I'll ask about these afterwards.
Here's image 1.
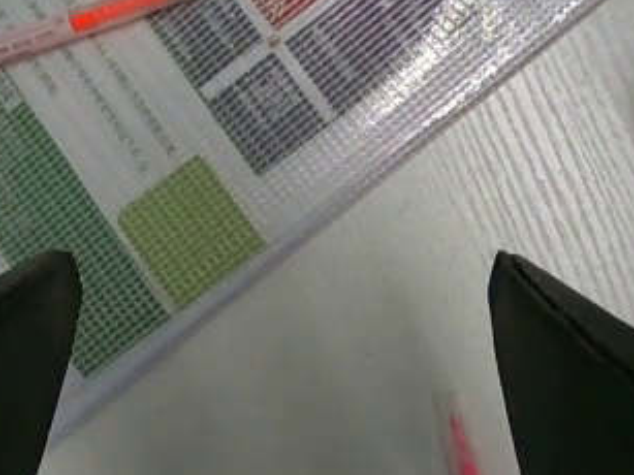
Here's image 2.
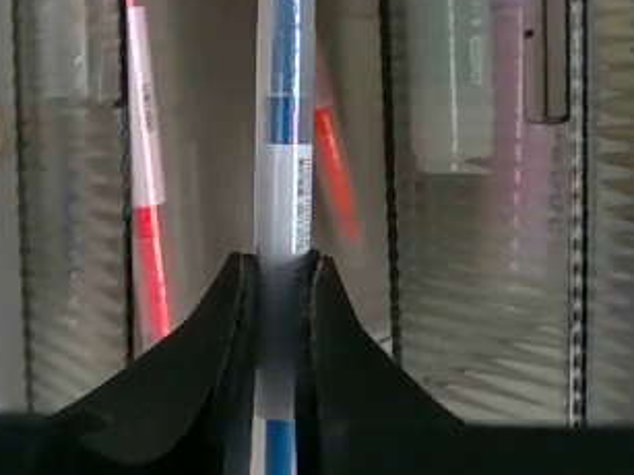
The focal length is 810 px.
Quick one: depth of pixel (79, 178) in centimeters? 16.9
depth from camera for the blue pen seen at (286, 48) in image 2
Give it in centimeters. 14.1
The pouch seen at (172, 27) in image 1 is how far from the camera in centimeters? 27.7
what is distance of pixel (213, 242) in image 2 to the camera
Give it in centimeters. 23.5
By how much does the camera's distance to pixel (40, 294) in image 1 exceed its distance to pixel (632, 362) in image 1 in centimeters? 3.8
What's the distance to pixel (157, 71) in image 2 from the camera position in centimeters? 21.4
